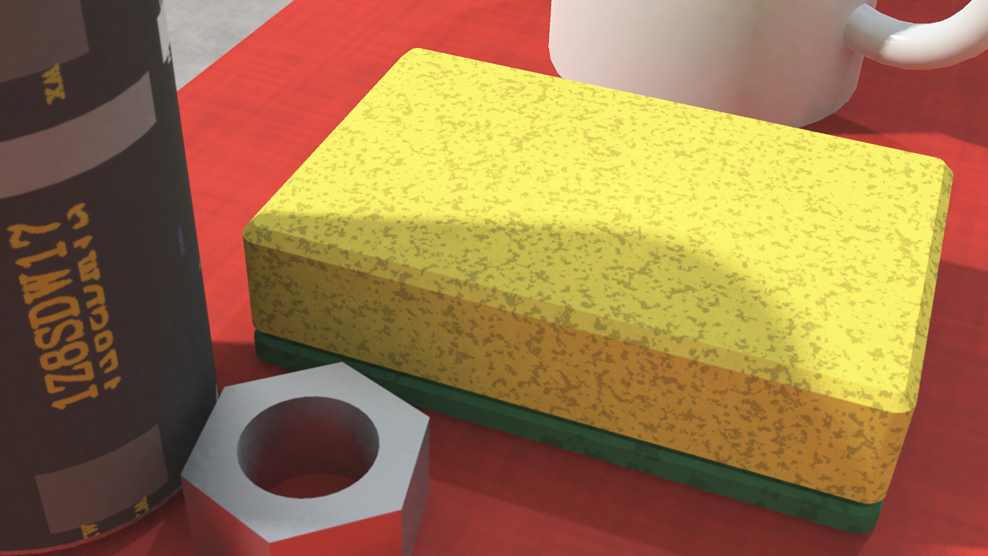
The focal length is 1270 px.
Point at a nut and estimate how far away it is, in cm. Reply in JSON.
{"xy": [305, 442], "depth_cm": 19.8}
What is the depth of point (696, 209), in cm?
21.4
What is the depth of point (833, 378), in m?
0.182
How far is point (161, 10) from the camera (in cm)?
16.1
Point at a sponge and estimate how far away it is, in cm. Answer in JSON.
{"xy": [615, 279], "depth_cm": 19.8}
